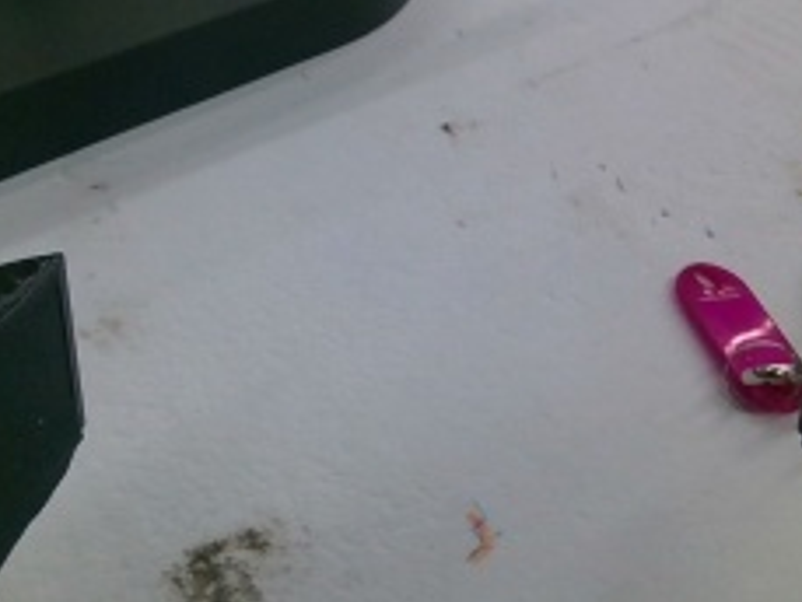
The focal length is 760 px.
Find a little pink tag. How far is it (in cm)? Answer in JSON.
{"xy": [737, 334], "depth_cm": 19.6}
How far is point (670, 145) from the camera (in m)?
0.25
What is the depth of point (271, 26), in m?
0.26
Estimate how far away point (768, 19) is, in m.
0.31
